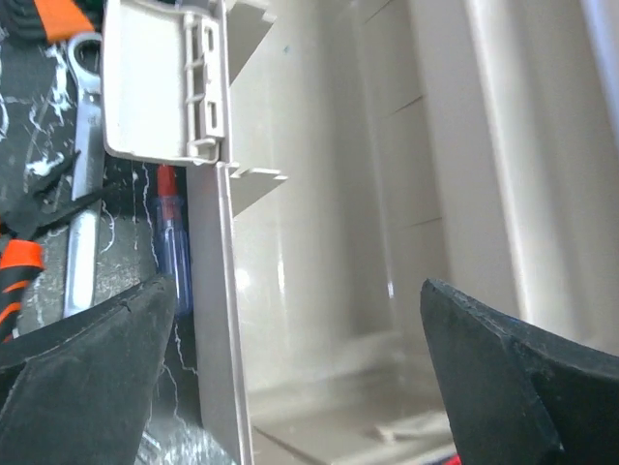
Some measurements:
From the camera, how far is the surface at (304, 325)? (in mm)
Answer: Around 332 millimeters.
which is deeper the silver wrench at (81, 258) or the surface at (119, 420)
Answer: The silver wrench at (81, 258).
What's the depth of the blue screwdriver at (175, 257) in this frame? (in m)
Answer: Around 0.278 meters.
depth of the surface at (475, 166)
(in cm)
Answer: Around 25.5 centimeters.
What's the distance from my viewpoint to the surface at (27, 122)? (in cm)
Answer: Around 25.9 centimeters.
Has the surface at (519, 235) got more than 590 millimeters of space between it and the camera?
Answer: No.
